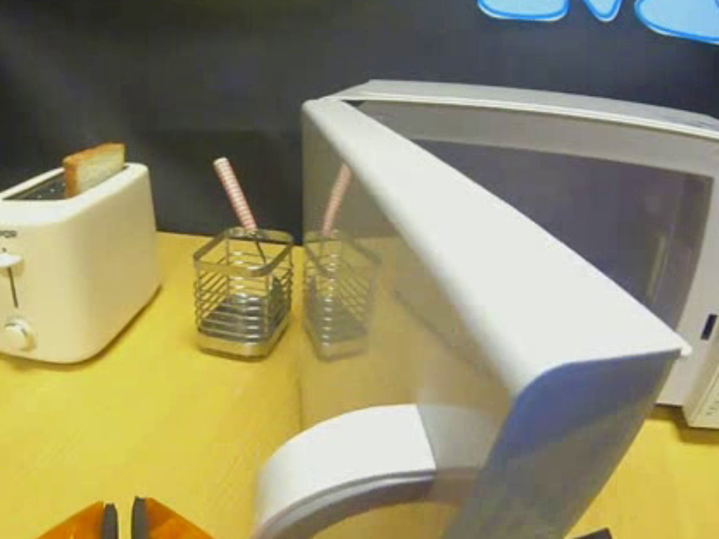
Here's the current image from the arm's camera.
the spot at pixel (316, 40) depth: 69 cm
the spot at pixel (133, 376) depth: 44 cm
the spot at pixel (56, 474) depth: 32 cm
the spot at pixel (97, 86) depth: 75 cm
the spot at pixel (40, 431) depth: 36 cm
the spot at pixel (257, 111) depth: 73 cm
